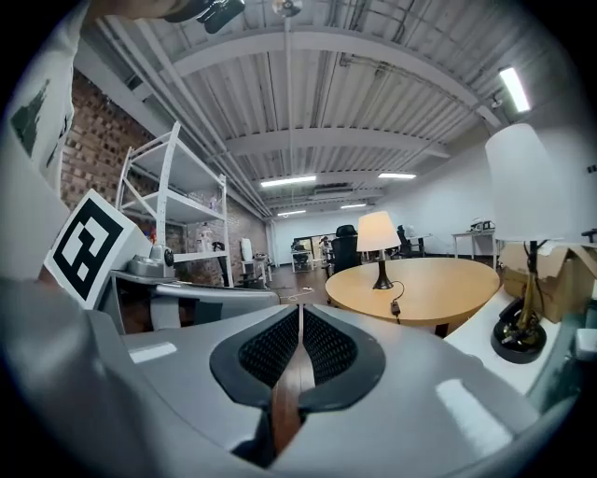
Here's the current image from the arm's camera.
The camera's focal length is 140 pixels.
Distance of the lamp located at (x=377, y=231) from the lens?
0.57 m
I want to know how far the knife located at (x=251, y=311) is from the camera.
not in frame
